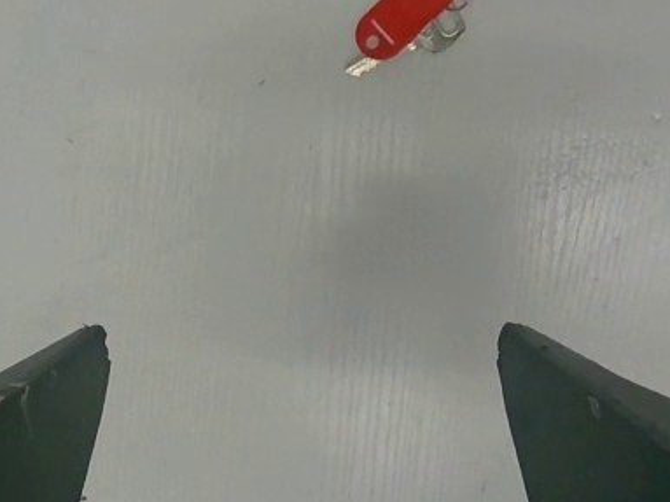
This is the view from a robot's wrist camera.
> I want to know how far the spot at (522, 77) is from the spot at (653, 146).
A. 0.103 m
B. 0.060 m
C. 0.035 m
B. 0.060 m
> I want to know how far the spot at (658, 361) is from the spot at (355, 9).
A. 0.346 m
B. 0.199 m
B. 0.199 m
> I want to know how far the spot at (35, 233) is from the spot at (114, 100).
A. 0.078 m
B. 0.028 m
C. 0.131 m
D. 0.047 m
A. 0.078 m
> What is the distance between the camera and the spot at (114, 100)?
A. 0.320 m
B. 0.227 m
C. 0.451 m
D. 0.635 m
A. 0.320 m
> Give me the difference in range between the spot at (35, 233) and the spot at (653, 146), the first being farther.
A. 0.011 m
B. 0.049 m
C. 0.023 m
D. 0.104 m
B. 0.049 m
